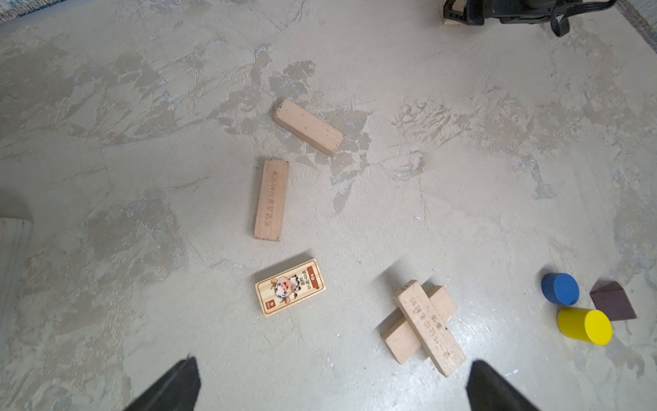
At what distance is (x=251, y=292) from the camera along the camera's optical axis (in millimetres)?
278

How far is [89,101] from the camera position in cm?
29.2

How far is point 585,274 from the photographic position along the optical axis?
0.32 meters

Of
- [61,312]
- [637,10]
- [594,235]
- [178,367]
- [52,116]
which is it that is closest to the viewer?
[178,367]

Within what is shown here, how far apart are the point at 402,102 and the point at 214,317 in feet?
0.96

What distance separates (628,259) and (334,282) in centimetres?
35.0

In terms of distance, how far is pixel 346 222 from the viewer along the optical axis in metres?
0.30

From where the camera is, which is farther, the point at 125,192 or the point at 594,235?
the point at 594,235

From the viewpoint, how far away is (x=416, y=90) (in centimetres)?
34.3

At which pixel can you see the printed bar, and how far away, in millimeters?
[290,287], 269 millimeters

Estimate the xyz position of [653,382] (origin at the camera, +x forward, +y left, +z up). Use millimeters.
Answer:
(310, -343, -173)

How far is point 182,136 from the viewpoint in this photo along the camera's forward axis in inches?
11.70

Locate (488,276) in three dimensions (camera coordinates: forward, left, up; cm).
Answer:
(31.0, -17.1, -7.0)

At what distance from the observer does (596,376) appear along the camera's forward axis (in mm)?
304

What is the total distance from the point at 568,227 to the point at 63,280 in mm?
521

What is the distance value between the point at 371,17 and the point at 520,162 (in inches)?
10.00

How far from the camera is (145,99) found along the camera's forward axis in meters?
0.30

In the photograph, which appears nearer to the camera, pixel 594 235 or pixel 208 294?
pixel 208 294
